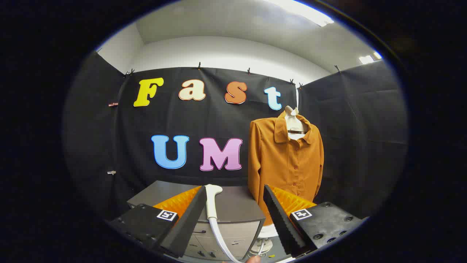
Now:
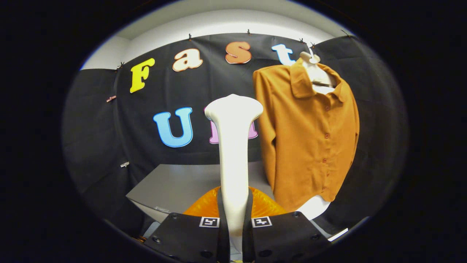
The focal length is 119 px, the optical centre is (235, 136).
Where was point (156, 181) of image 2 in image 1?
[158, 194]
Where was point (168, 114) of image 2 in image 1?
[167, 138]
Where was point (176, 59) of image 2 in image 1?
[183, 86]
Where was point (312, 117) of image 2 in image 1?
[285, 155]
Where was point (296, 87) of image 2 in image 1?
[277, 135]
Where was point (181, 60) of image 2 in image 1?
[187, 89]
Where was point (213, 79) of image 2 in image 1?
[211, 115]
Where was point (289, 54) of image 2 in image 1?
[277, 97]
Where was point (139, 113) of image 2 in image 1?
[138, 128]
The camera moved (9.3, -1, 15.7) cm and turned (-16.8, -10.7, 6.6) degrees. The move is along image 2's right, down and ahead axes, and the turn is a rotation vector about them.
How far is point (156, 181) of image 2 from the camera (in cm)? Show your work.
In image 1: (158, 194)
Lens distortion: too large to triangulate
Estimated depth ≈ 39.5 cm
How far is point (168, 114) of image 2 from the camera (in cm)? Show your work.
In image 1: (167, 138)
Lens distortion: too large to triangulate
Estimated depth ≈ 77.7 cm
